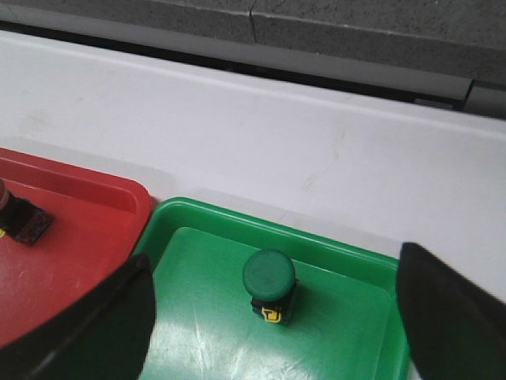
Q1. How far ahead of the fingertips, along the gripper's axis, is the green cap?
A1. 15.7 centimeters

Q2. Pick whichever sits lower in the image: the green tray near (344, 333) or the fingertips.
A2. the green tray near (344, 333)

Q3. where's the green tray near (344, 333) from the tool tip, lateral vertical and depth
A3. 5.6 centimeters right, 18.1 centimeters down and 18.0 centimeters forward

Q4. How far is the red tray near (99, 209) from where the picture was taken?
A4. 43.7 centimeters

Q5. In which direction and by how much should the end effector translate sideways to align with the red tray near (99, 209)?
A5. 18.2 centimeters left

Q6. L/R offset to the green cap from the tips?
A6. 0.6 centimeters left

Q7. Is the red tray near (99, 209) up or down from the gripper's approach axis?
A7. down

